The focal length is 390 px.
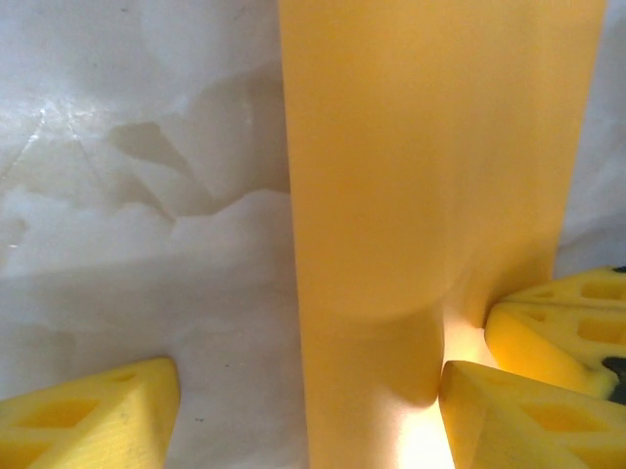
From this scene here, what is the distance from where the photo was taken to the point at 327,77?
0.250 feet

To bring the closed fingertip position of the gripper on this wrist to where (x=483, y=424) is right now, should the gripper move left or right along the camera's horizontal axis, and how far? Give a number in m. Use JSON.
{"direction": "right", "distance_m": 0.033}

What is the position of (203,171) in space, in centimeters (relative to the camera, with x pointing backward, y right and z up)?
(-7.9, -2.1, 1.4)

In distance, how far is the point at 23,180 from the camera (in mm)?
70

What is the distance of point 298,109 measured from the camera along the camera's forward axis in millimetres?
79

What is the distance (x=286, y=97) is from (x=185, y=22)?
2.3 cm

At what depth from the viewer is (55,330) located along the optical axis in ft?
0.267

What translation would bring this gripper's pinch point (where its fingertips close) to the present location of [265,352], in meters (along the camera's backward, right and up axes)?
(-0.006, -0.011, 0.005)

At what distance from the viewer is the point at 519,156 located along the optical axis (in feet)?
0.329

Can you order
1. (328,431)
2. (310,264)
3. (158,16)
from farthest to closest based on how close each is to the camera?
(328,431), (310,264), (158,16)

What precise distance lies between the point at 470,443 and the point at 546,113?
83mm

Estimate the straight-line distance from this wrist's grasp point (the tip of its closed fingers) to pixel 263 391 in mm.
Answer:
18

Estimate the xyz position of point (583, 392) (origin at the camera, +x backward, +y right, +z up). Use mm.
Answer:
(-83, 61, -34)

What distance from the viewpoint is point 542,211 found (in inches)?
4.39

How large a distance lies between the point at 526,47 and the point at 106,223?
10.3cm

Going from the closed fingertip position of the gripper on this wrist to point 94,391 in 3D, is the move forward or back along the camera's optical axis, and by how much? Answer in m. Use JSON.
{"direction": "back", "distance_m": 0.021}

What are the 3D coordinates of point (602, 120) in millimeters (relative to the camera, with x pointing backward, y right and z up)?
(-107, 83, 33)

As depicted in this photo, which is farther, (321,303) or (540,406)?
(321,303)

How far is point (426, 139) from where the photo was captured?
0.283ft

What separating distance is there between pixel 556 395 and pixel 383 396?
0.045 m

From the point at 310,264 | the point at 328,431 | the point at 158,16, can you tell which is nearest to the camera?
the point at 158,16

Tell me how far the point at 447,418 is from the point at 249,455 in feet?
0.188

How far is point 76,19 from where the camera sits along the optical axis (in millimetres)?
64

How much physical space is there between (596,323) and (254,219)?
8.9cm

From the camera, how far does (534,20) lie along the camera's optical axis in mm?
89

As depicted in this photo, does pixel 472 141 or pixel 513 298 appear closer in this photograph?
pixel 472 141
